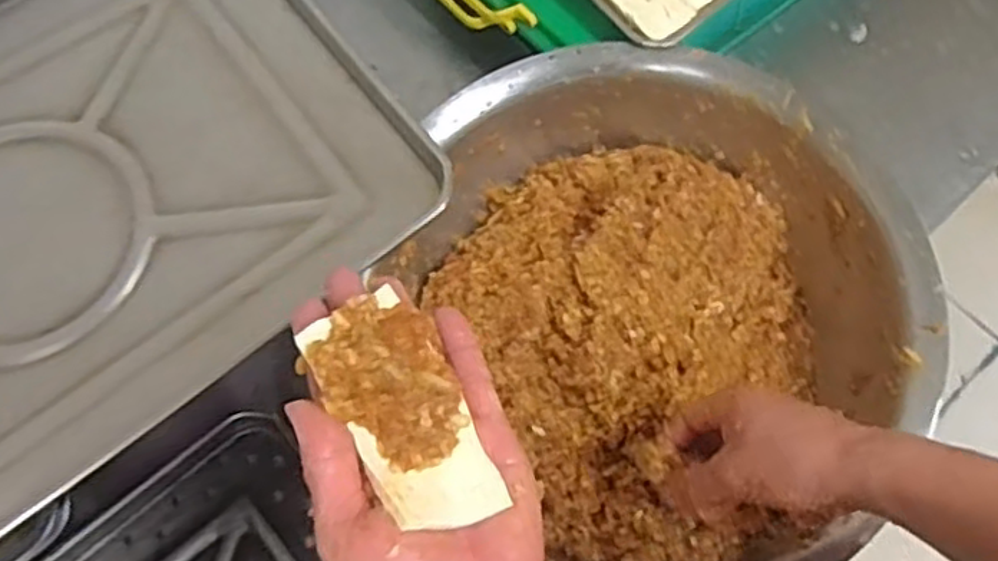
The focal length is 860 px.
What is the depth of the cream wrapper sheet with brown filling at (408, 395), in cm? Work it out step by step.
Endpoints: (347, 303), (463, 528)
True size ≈ 12.3 cm
Apparent size = √((463 - 347)² + (528 - 303)²) = 253 px
Depth = focal length × true size / apparent size = 860 × 12.3 / 253 = 41.8 cm
